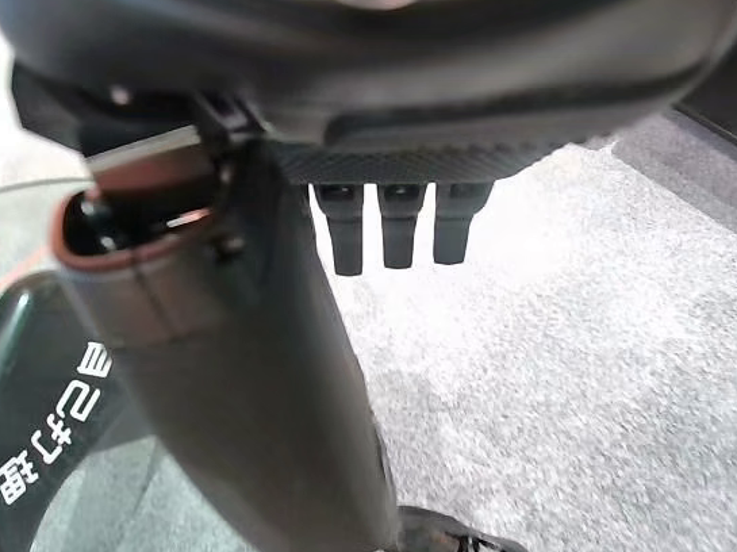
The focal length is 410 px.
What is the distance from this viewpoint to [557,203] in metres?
0.701

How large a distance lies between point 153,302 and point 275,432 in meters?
0.035

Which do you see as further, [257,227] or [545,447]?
[545,447]

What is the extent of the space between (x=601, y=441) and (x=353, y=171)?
607 millimetres

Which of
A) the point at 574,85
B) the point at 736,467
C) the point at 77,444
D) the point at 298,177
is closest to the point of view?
the point at 574,85

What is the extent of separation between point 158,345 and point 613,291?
0.690m

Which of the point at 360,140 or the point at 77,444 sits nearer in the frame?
the point at 360,140

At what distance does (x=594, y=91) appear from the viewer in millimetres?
55

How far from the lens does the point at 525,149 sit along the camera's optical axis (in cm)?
7.1

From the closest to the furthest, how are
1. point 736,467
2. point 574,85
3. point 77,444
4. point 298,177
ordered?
point 574,85, point 298,177, point 77,444, point 736,467

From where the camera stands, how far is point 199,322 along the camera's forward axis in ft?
0.206

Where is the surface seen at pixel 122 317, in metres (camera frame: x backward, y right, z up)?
(-0.061, -0.037, -0.006)

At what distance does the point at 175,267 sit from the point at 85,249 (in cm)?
1.7

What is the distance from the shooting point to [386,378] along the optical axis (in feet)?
2.005

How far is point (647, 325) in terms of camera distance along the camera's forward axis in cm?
59.5

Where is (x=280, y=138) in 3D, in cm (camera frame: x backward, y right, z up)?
(-6.4, -1.4, 2.1)

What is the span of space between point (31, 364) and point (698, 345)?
770mm

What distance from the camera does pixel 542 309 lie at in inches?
24.59

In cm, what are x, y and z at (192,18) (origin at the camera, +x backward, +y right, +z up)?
(-4.5, -1.9, 2.8)

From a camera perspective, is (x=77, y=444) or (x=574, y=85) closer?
(x=574, y=85)

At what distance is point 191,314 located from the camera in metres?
0.062

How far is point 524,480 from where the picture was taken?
530 mm
